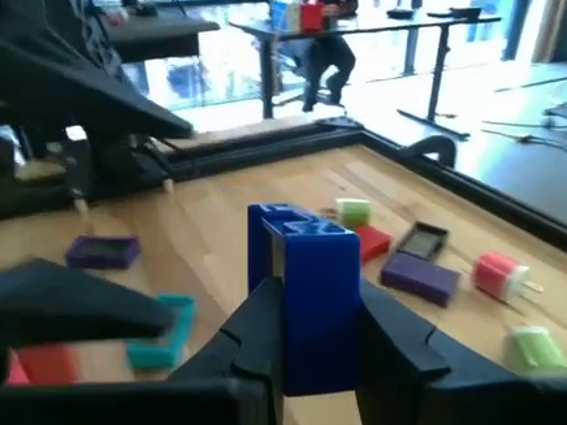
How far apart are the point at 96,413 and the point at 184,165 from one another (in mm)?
556

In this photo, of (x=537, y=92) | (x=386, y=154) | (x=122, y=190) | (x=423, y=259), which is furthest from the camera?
(x=537, y=92)

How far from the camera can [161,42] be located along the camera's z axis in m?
0.918

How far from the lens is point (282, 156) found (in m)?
0.625

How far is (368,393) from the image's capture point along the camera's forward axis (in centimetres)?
8.1

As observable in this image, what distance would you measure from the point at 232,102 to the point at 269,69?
2.905ft

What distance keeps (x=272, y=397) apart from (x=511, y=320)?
13.23 inches

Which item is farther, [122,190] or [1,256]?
[122,190]

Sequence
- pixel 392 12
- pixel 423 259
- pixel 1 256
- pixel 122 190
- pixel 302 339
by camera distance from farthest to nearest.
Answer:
pixel 392 12, pixel 122 190, pixel 1 256, pixel 423 259, pixel 302 339

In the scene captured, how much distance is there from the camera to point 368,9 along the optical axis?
302.7 centimetres

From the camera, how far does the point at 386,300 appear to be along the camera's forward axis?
3.51 inches

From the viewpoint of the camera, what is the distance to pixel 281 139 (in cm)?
66.8

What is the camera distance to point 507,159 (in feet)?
9.083

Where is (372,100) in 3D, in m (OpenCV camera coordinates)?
(0.802, -1.005, 3.805)

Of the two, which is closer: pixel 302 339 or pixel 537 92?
pixel 302 339

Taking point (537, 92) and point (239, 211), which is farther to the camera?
point (537, 92)

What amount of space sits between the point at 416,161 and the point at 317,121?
0.201 m

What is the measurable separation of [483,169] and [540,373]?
8.655 ft

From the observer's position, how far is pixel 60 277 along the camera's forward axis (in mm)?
135

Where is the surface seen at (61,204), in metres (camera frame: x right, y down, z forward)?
(-0.269, -0.009, 0.507)

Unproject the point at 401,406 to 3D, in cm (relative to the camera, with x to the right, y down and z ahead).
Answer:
(1.9, 3.1, 6.6)

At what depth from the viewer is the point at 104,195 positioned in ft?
1.715
